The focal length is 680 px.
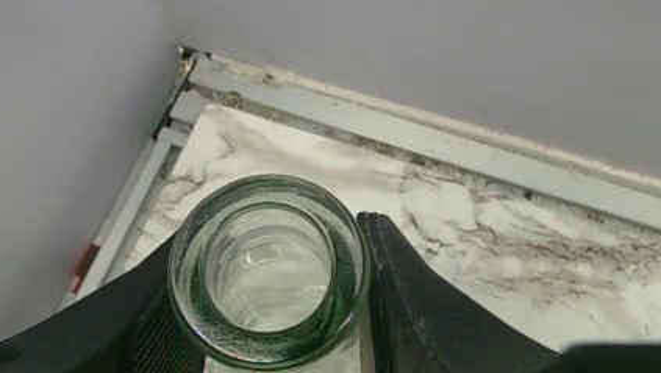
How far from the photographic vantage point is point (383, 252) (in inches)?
4.62

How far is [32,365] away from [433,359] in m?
0.041

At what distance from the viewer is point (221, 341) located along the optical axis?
10.4cm

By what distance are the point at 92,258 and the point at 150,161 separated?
0.072 m

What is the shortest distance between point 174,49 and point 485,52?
22.5cm

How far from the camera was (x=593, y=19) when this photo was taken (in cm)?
32.0

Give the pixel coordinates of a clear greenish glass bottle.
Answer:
(267, 230)

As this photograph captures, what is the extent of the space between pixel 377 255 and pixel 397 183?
0.306 m

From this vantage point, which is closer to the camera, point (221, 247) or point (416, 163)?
point (221, 247)

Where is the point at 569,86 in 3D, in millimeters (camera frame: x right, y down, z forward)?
(132, -56, 373)

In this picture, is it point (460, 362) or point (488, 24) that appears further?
point (488, 24)

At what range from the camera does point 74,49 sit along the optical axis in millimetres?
360

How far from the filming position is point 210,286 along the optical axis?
0.109m

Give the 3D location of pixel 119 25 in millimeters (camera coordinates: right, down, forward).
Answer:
(-127, -97, 398)

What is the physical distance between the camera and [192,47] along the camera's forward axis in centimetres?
47.9

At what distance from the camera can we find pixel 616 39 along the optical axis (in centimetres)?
32.7

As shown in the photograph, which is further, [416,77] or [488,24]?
[416,77]

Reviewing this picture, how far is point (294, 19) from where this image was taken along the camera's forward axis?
40.6cm
